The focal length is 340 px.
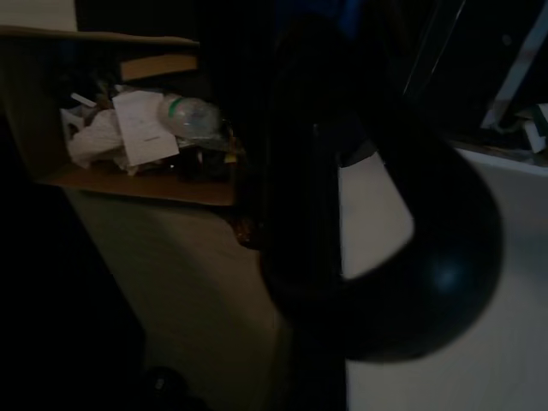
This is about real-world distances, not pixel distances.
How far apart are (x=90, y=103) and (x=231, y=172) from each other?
319 millimetres

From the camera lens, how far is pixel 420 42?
65 millimetres

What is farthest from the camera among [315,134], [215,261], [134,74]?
[215,261]

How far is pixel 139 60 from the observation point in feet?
1.822

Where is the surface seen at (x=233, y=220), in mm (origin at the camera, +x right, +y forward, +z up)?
(-100, 761, -23)

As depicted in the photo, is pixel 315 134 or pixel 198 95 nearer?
pixel 315 134

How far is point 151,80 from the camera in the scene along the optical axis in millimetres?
566

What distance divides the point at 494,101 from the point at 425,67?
72.3 cm

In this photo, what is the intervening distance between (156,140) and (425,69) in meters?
0.583

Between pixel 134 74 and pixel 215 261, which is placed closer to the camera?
pixel 134 74

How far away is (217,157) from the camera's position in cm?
61.7

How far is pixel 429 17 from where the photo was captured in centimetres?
6.3

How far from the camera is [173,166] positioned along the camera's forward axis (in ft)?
2.178

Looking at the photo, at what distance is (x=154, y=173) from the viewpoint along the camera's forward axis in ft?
2.282

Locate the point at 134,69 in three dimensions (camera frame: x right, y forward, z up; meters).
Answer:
(-0.238, 0.557, 0.232)

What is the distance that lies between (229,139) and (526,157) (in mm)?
568

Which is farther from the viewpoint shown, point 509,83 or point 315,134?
point 509,83

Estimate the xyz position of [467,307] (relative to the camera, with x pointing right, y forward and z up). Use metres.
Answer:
(0.020, 0.036, -0.010)

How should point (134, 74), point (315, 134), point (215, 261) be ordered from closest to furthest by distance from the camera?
point (315, 134)
point (134, 74)
point (215, 261)

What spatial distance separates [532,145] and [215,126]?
1.994 feet

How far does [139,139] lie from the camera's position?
0.588 metres

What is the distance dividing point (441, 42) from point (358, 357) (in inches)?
2.54

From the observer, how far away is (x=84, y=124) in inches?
26.57
